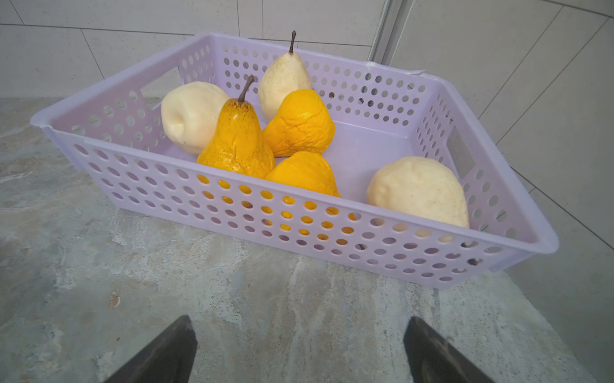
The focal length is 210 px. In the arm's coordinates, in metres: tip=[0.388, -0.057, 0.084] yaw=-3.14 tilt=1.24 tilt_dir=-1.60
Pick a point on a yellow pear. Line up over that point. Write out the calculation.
Yellow pear: pixel (237, 150)
Where the gripper would land: (289, 360)
Offset right in the picture ~ -0.052 m
Offset up in the picture ~ 0.122 m
Picture right, in the arm's axes = (cos(yaw), sin(yaw)) = (cos(-3.14), sin(-3.14)) = (-1.000, -0.002)
Picture up, in the arm's axes = (-sin(yaw), cos(yaw)) = (0.002, -1.000)
Move = offset right * picture right + offset up * picture up = -0.052 * (-1.000, -0.002) + 0.122 * (0.002, -1.000) = (0.052, -0.122) m
New position = tip + move = (0.388, -0.057) + (0.052, -0.122) = (0.440, -0.179) m
Distance to move = sqrt(0.052**2 + (-0.122)**2) = 0.133 m
Lined up before the move (within 0.02 m)? 0.133 >= 0.02, so no
